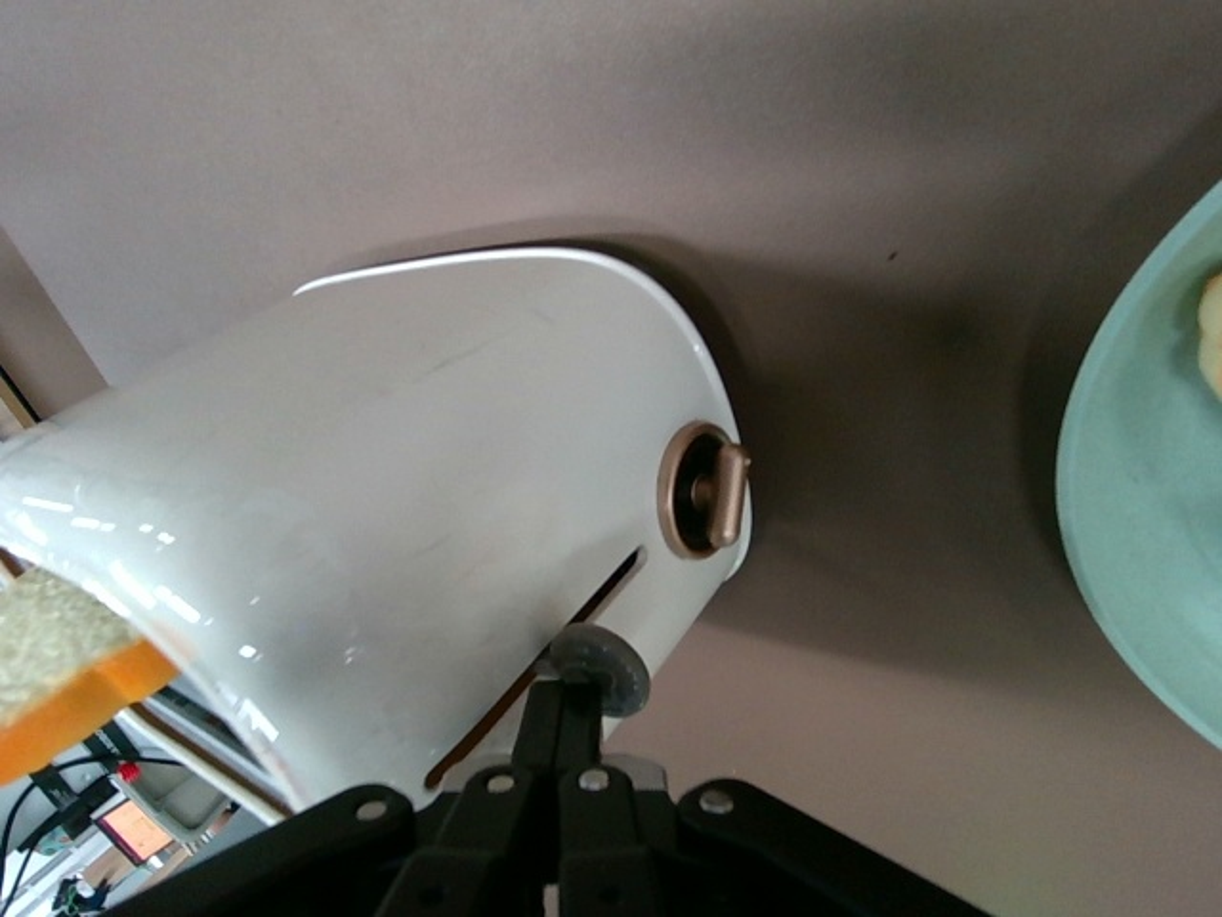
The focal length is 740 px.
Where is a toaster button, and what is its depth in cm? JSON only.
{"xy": [602, 671], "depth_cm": 15.0}
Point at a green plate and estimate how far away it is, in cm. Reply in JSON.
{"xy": [1144, 497], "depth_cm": 17.5}
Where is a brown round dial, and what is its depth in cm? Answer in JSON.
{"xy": [705, 490], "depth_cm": 20.9}
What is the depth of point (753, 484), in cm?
25.8
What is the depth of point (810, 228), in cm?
19.7
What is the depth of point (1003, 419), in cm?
19.5
